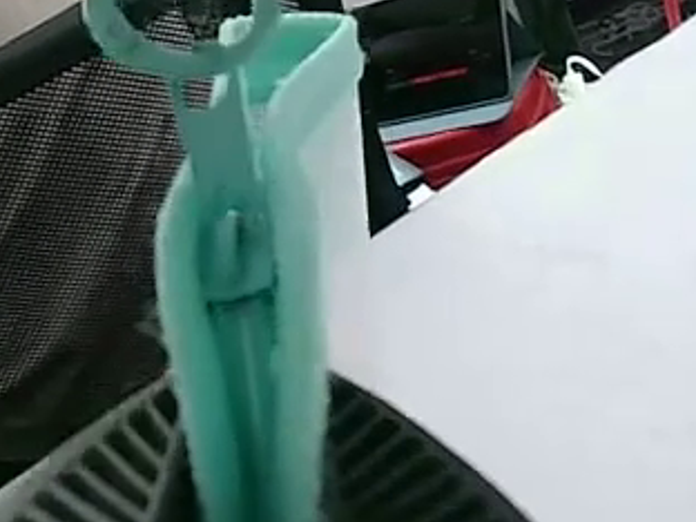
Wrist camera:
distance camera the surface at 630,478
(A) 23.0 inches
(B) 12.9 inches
B
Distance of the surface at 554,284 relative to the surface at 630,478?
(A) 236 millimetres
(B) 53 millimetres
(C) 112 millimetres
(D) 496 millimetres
C
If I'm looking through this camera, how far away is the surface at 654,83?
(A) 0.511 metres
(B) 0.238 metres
A
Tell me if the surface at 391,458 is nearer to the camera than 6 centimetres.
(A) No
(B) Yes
A
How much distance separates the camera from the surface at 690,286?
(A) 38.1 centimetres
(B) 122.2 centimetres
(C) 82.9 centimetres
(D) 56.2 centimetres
A
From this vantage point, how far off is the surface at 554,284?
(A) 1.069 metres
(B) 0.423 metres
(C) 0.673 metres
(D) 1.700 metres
B
